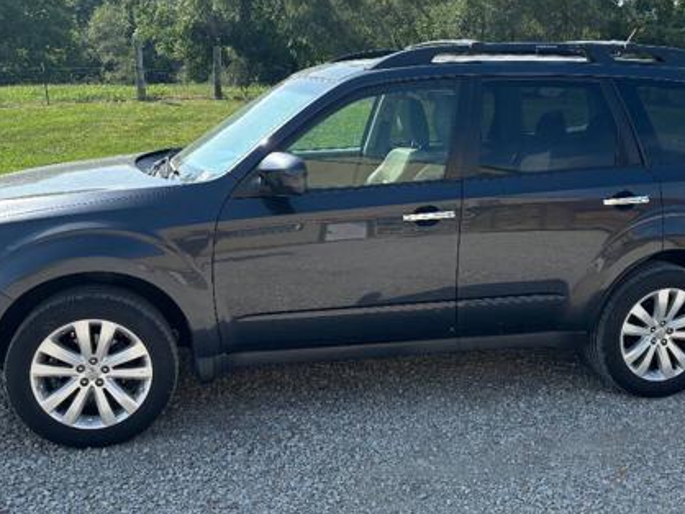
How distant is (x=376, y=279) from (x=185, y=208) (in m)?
0.98

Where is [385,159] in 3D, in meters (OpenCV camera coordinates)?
(0.22, -0.50, 3.88)

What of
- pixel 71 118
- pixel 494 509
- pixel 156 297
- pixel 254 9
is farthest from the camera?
pixel 254 9

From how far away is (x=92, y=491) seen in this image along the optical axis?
3340mm

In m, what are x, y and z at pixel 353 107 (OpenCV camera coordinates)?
(0.05, -0.76, 3.86)

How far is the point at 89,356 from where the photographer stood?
3.59 m

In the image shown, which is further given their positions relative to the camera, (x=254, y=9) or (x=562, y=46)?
(x=254, y=9)

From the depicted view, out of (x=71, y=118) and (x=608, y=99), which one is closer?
(x=608, y=99)

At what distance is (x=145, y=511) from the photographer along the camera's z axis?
3.20 m

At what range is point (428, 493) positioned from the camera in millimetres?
3303

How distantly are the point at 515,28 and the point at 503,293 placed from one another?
3867 cm

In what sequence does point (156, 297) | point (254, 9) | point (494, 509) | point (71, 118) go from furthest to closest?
point (254, 9)
point (71, 118)
point (156, 297)
point (494, 509)

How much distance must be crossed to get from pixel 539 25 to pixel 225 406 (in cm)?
4020

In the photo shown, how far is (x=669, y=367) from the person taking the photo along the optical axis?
13.7 ft

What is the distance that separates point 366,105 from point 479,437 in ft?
5.79

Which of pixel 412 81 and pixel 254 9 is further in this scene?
pixel 254 9

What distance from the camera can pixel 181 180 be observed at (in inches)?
151

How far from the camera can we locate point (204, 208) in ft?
11.8

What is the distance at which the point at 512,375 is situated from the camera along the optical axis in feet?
14.8

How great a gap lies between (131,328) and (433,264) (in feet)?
4.88

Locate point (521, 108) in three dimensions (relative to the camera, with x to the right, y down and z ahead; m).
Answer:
(0.94, -0.78, 3.97)

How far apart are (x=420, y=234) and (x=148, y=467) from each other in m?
1.67

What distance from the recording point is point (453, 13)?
40452mm
